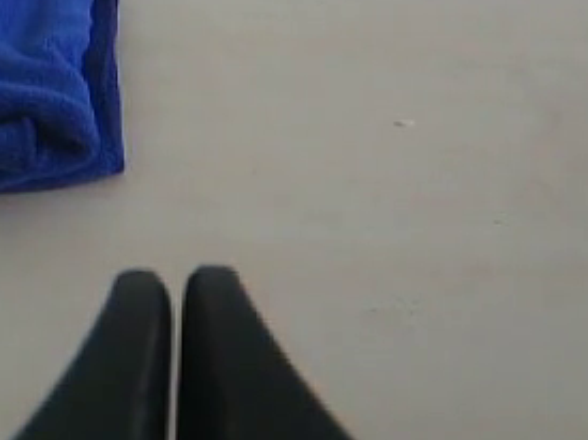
is the spot at (550, 398) nearer to camera compared to the blue cloth at (13, 63)
Reply YES or NO.
Answer: YES
Which is nearest the camera out of the spot at (351, 315) and the spot at (225, 77)? Reply in plain English.
Answer: The nearer one is the spot at (351, 315).
am i right that the spot at (488, 349) is further from camera than the spot at (383, 142)
Reply YES or NO.
Answer: NO
distance from camera to the spot at (428, 302)? Reply in plain English.
Answer: The spot at (428, 302) sits about 0.359 meters away.
Looking at this photo, what's the depth of the spot at (375, 116)? Reply in plain English.
Answer: 0.427 meters from the camera.
